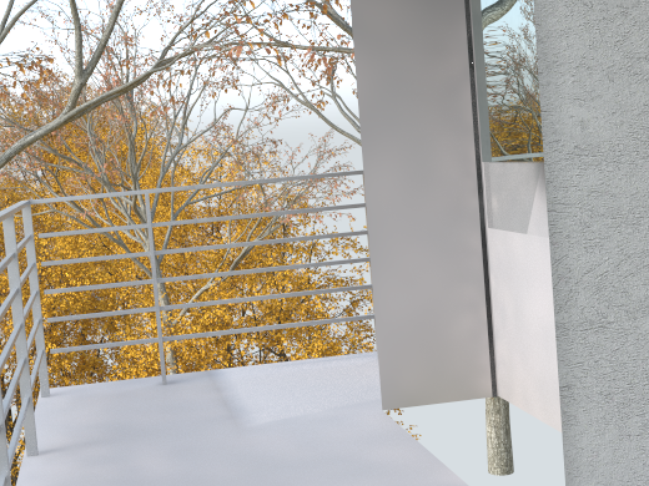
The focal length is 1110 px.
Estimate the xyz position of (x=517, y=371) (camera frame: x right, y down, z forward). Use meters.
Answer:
(0.75, 0.50, 4.36)

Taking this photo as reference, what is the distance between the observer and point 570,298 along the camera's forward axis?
268cm

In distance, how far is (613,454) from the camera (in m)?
2.73

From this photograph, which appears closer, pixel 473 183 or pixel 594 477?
pixel 594 477

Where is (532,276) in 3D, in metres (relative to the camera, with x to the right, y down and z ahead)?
(0.76, 0.12, 4.10)

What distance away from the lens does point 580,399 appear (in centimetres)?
270

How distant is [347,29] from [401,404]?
15.4 metres

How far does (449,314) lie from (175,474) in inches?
53.1

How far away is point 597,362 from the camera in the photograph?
2.71 m

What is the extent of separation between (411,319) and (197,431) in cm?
96

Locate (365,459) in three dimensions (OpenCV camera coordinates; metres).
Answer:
(0.14, 0.74, 3.83)

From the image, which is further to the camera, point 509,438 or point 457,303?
point 509,438

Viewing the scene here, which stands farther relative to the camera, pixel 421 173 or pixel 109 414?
pixel 109 414

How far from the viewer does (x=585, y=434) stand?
2712 mm

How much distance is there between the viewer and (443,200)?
4.48 metres

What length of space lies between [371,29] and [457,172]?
67 cm

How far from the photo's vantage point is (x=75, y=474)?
12.8ft

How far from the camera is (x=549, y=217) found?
8.71 feet

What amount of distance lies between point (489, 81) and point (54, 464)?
6.83 ft

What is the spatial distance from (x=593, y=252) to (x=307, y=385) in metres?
2.56

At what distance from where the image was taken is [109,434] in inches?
174

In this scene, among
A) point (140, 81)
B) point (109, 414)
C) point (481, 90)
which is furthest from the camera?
point (140, 81)

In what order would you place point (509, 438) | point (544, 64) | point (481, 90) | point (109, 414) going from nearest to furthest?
point (544, 64) < point (481, 90) < point (109, 414) < point (509, 438)
